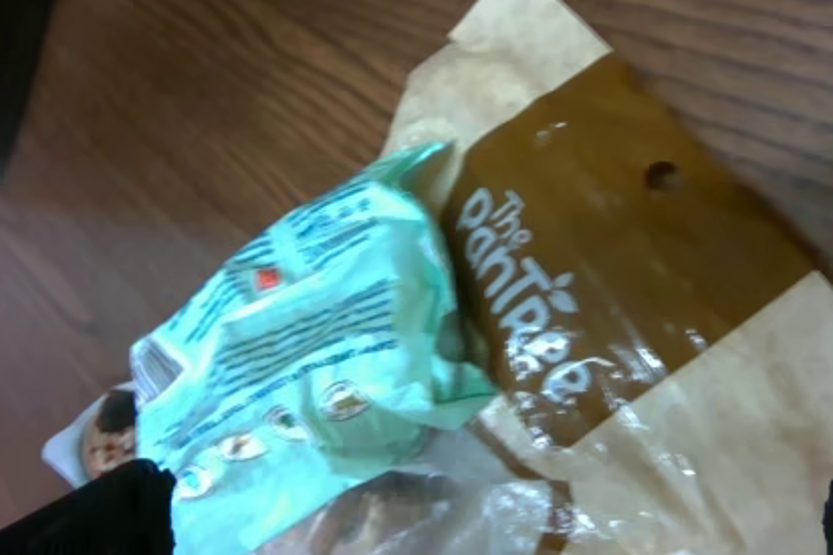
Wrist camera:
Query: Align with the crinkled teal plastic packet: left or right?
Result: Left, no doubt.
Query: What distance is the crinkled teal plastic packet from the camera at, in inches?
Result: It's 5.3 inches away.
